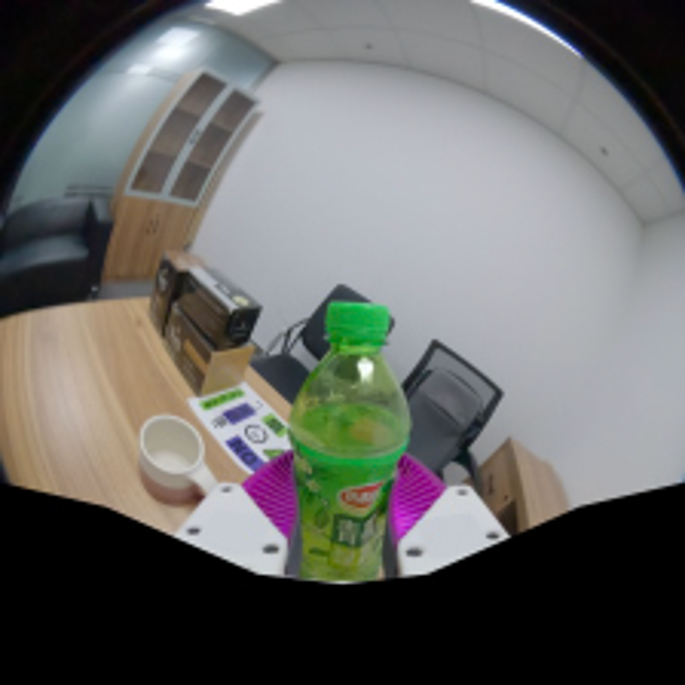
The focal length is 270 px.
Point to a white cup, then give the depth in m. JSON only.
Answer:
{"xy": [169, 457], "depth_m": 0.244}

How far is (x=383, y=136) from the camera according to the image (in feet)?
4.286

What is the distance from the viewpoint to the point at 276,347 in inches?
69.76

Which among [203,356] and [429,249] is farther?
[429,249]

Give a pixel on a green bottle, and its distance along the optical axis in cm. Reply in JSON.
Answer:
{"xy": [347, 444], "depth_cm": 8.9}

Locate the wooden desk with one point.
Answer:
(87,383)

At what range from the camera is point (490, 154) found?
1.080 m

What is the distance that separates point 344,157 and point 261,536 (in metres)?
1.854

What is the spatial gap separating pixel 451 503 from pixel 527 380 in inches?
59.14

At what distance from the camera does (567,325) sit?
107.5 cm

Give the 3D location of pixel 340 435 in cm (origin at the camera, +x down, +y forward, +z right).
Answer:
(3.3, 9.0, -0.1)

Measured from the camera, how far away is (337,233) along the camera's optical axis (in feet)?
5.016

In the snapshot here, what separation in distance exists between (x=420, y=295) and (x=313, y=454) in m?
1.406

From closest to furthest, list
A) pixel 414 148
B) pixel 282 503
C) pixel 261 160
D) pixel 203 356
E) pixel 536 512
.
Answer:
pixel 282 503 < pixel 203 356 < pixel 536 512 < pixel 414 148 < pixel 261 160

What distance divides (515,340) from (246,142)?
252.1 centimetres

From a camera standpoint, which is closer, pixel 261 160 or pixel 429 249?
pixel 429 249

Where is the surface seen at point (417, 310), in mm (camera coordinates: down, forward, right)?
(-167, 1418, 399)

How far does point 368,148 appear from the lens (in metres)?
1.361

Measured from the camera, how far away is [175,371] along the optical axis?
0.393 m

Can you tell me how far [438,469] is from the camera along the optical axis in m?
0.929
